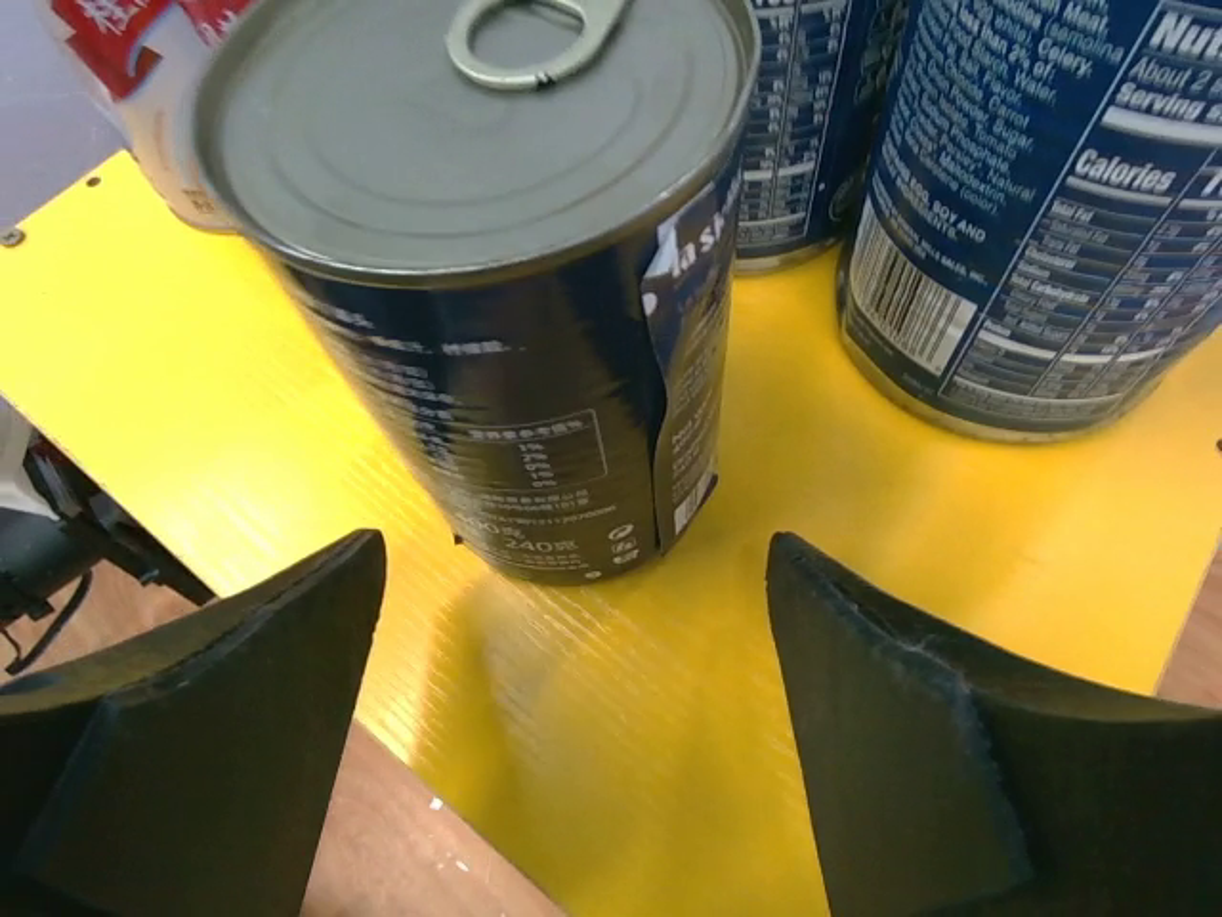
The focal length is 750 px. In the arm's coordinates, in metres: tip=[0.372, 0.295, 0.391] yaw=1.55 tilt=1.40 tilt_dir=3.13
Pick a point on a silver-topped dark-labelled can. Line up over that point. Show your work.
Silver-topped dark-labelled can: pixel (499, 220)
Spot straight below the gripper: (573, 550)
Gap right in the image ≈ -0.001 m
Gap up in the image ≈ 0.008 m
Image right, in the arm's axes = (cos(yaw), sin(yaw)) = (cos(1.55), sin(1.55)) = (0.021, 1.000)
Image up, in the arm's axes = (-sin(yaw), cos(yaw)) = (-1.000, 0.021)
Move = gap right × image right + gap up × image up = -0.001 × (0.021, 1.000) + 0.008 × (-1.000, 0.021) = (-0.008, -0.001) m
Goal = tip + move = (0.372, 0.295) + (-0.008, -0.001) = (0.364, 0.294) m
Length of the move = √((-0.008)² + (-0.001)²) = 0.008 m
Lined up already (within 0.02 m)? 0.008 < 0.02, so yes
